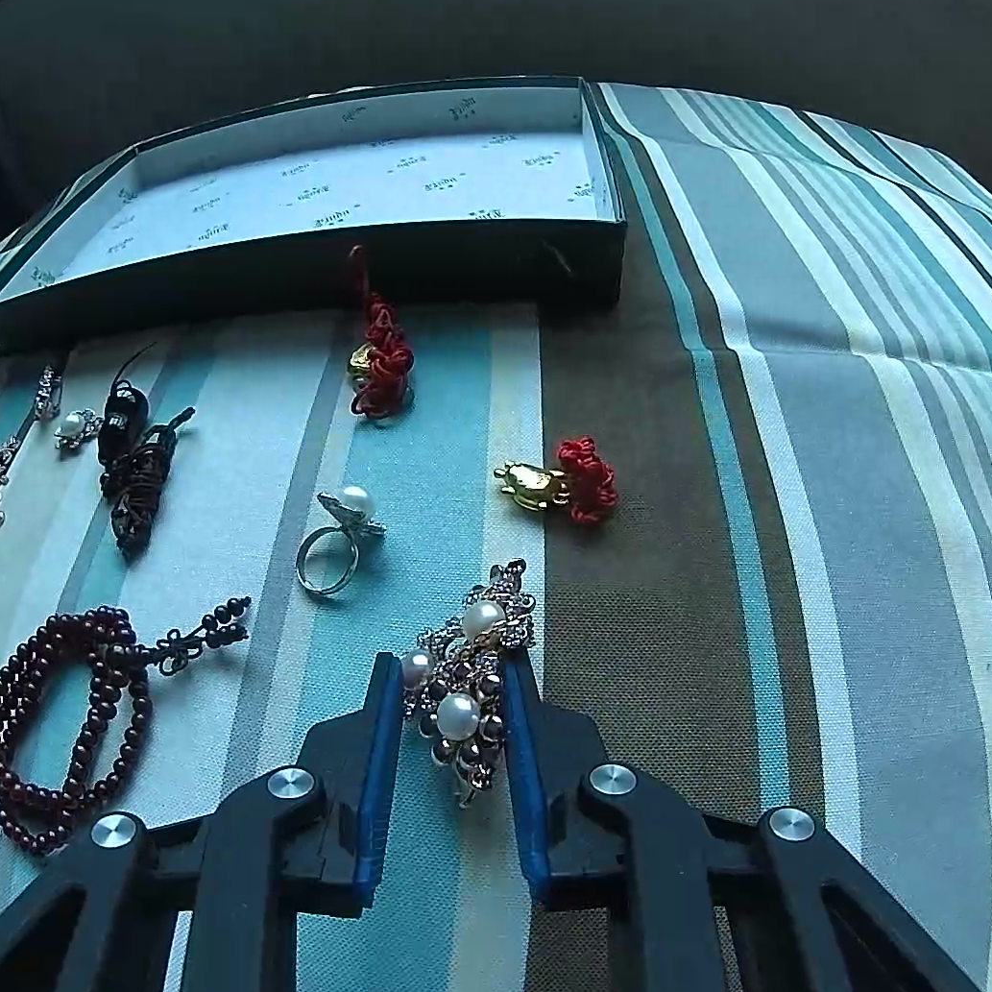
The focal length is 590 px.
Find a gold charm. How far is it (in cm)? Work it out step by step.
Pixel: (538, 490)
Endpoints: (500, 480), (570, 496)
Apparent span = sqrt((570 - 500)^2 + (496 - 480)^2) = 72 px
Real span: about 2.0 cm
Distance = focal length * real span / apparent span = 590 * 2.0 / 72 = 16.4 cm
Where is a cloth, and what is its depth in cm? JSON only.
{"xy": [895, 580], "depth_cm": 13.0}
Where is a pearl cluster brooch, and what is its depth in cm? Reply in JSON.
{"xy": [452, 680], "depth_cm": 11.8}
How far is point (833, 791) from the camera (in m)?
0.11
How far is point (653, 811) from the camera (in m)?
0.07
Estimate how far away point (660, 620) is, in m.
0.14
